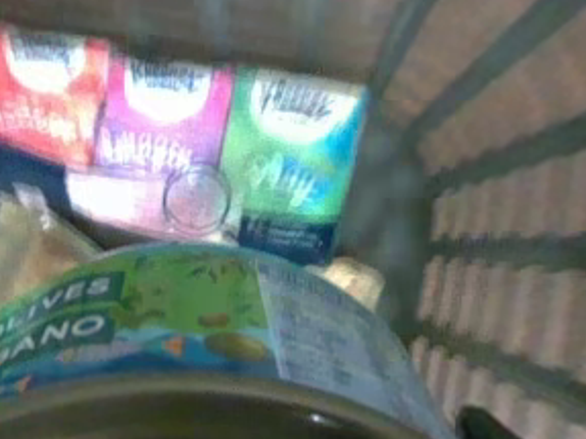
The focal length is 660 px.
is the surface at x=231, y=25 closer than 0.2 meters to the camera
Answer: nope
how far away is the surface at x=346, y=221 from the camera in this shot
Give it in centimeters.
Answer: I'd estimate 31.9 centimeters.
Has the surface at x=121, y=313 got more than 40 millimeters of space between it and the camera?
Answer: yep
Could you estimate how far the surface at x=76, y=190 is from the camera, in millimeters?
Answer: Estimated at 268 millimeters.
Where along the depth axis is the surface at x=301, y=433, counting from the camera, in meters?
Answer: It's 0.063 meters away.
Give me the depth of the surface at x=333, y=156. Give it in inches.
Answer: About 10.6 inches from the camera.
